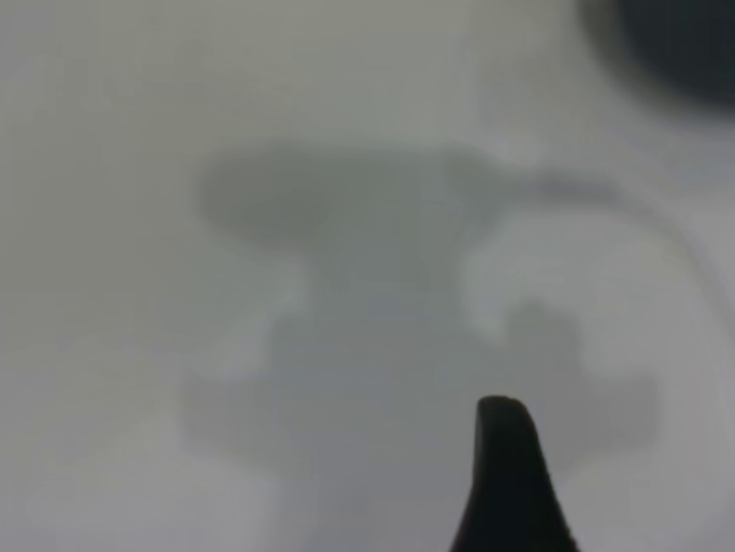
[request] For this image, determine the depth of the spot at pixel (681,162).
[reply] 24.5 centimeters
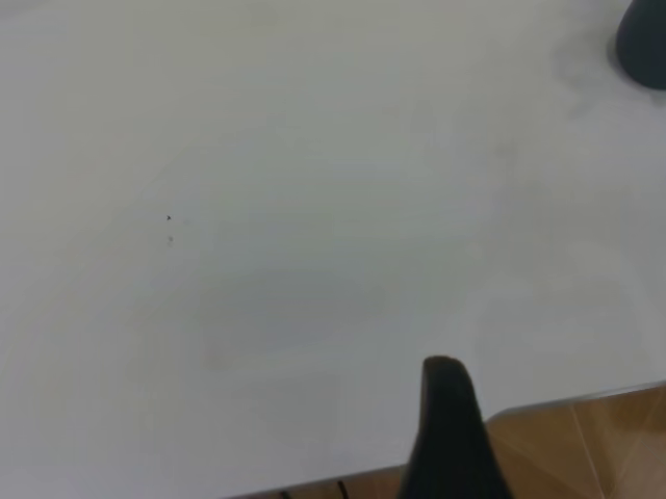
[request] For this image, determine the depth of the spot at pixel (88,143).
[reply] 57.7 centimeters
